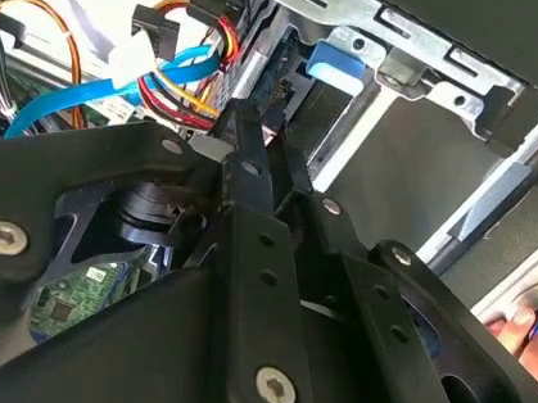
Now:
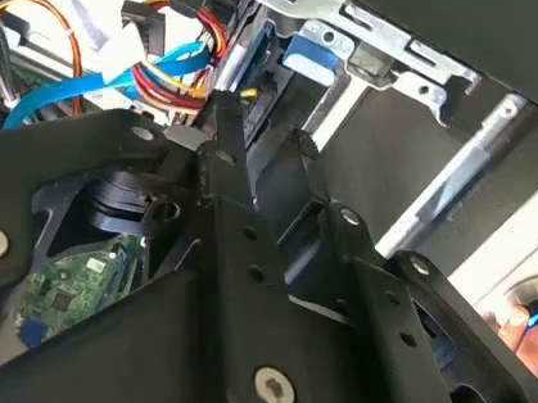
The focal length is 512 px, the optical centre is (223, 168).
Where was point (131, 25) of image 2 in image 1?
[142, 32]
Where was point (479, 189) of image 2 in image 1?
[519, 206]
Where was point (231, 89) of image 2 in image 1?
[246, 97]
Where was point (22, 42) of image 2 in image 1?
[17, 45]
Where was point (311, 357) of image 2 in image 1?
on the gripper
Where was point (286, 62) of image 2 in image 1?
[310, 70]
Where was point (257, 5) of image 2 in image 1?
[273, 7]
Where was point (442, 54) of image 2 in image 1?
[485, 63]
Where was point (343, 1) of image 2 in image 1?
[379, 7]
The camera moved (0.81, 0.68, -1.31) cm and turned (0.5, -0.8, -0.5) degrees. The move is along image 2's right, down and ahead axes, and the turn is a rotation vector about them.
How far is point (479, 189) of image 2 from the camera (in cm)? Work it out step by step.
Match in image 1: (519, 206)
Lens distortion: small
Corrected for the turn = (519, 206) rotated by (-0.5, 0.8, 0.5) degrees = (528, 213)
Shift in x = 528 - 479 = 49 px
Pixels from centre = 528 - 223 = 305 px
Depth = (focal length * move right - pixels from centre * move ahead) / shift = (512 * 0.81 - 305 * (-1.31)) / 49 = (414.72 - (-399.55)) / 49 = 814.27 / 49 = 16.6 cm
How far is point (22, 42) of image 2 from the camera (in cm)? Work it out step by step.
Match in image 1: (17, 45)
Lens distortion: small
Corrected for the turn = (17, 45) rotated by (-0.5, 0.8, 0.5) degrees = (27, 49)
Shift in y = 49 - 42 = 7 px, too small to triangulate
Estimated depth ~ 32.4 cm
